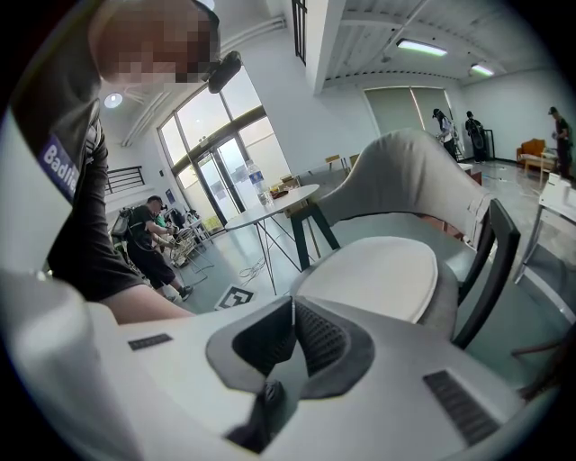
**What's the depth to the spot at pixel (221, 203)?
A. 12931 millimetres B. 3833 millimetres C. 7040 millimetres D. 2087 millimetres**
B

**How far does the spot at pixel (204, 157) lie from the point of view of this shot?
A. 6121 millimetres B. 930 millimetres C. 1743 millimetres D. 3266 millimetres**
D

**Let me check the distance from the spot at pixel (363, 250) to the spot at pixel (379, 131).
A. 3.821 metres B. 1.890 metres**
A

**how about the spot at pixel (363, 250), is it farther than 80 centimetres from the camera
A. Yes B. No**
B

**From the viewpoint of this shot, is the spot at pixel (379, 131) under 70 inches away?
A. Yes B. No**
B

